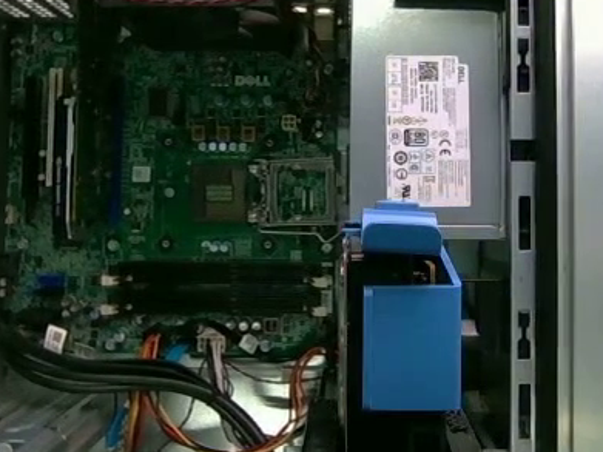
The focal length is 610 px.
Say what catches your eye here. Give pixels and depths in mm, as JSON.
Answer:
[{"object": "grey power supply", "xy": [429, 128], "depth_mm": 304}]

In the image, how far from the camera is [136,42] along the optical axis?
45.6 centimetres

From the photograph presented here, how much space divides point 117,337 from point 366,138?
0.252 metres

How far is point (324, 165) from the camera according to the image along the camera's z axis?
445 millimetres

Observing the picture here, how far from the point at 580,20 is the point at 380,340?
42.5 cm

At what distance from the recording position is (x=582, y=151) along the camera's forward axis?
0.451m

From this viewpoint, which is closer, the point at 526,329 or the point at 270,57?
the point at 526,329

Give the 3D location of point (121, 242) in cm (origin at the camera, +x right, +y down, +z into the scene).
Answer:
(-13.1, 1.2, 45.9)

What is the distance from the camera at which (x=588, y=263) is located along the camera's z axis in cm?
45.4

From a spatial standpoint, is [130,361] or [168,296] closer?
[130,361]

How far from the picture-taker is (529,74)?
290 millimetres

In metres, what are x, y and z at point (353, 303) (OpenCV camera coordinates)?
(0.011, 0.016, 0.127)

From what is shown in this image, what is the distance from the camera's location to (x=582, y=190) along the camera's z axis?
0.452 metres

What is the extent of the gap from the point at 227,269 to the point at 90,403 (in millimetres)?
123

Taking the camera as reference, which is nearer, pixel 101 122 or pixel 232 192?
pixel 101 122

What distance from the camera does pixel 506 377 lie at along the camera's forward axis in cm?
30.3

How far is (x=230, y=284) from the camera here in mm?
450

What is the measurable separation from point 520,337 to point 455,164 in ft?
0.298
